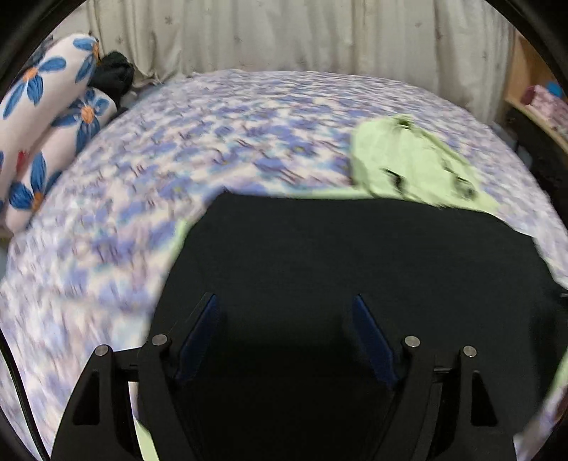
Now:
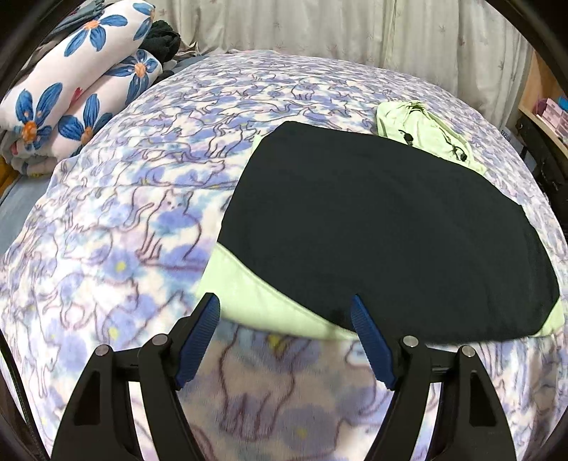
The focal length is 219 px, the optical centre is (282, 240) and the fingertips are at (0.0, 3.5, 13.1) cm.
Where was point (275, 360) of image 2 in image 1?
out of view
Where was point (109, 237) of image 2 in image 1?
[53, 364]
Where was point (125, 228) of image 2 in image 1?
[62, 357]
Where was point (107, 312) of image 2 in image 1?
out of view
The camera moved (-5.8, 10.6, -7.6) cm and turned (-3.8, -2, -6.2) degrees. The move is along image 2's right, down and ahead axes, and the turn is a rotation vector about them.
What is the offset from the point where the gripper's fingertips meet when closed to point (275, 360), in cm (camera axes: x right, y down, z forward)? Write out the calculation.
Same point in image 1: out of view, so can't triangulate
Depth ≈ 14.3 cm
Right of the camera ≈ -0.5 cm
Down from the camera ≈ 8.7 cm
Offset = (right, down, depth) - fingertips = (-0.5, 8.7, 14.3) - (0.0, 3.5, 13.1) = (-0.5, 5.2, 1.2) cm
Between the fingers? no
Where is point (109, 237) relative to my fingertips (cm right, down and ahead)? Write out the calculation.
Same point in image 1: (53, 364)
Lens distortion: too large to triangulate
Depth ≈ 19.7 cm
Right of the camera ≈ -20.3 cm
Down from the camera ≈ -0.4 cm
Offset = (right, down, depth) - fingertips = (-20.3, -0.4, 19.7) - (0.0, 3.5, 13.1) = (-20.3, -3.9, 6.6) cm
Between the fingers? no
